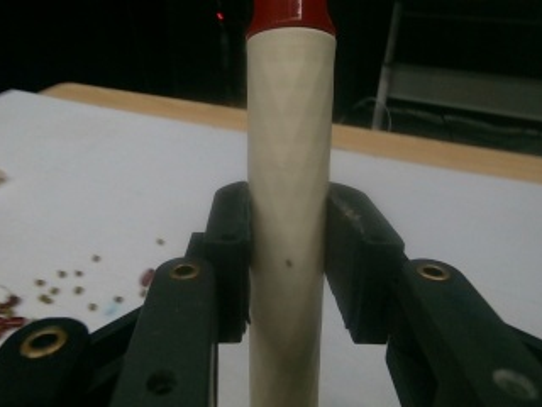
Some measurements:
how far is the surface at <397, 156> from the surface at <351, 385> in real life
(Unit: centimeters) Tell me briefly. Somewhere around 28.9 centimeters.
Could you estimate how far the surface at <397, 156> is from the camera? (Unit: centimeters) Tell me briefly. Somewhere near 42.9 centimeters.
How far does the surface at <522, 70> lie from the point of view of this shot? (Unit: centimeters) Answer in a sentence. Its depth is about 138.3 centimeters.
From the camera's point of view, is the surface at <395, 202> or the surface at <351, 385> farther away? Tell me briefly. Looks like the surface at <395, 202>.
Work out how far the surface at <451, 245> is from the camera's viewpoint. (Unit: centimeters) Tell me briefly. Looks like 29.5 centimeters.
depth check: the surface at <495, 80> beyond the surface at <90, 233>? Yep
